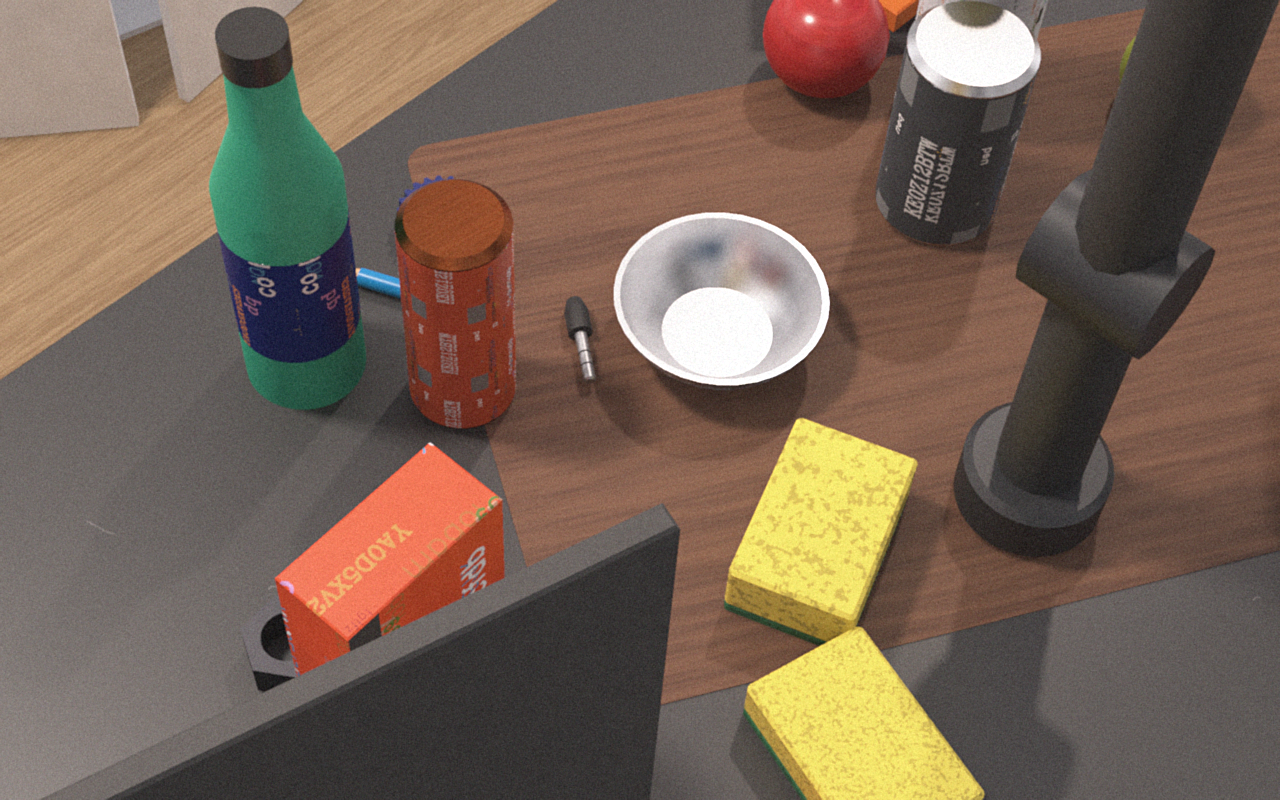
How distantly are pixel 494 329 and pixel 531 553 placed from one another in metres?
0.11

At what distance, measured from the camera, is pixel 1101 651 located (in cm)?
93.3

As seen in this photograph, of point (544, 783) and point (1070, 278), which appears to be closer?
point (544, 783)

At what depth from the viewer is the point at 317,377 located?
97.1 cm

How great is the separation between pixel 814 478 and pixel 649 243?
16.2 cm

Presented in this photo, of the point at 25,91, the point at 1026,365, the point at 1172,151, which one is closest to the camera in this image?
the point at 1172,151

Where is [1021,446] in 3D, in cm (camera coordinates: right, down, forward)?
(17.5, 2.1, 91.7)

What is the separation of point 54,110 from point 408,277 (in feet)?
4.63

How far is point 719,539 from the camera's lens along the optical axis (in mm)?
958

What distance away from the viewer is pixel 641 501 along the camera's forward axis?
96.8 centimetres

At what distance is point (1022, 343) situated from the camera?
103.1 cm

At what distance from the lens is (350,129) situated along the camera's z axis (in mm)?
2230

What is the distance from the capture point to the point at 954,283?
1051mm

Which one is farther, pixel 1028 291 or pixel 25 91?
pixel 25 91

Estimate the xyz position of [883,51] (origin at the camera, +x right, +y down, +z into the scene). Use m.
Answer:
(0.133, -0.191, 1.093)

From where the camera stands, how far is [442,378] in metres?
0.95

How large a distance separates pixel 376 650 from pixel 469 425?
21.68 inches
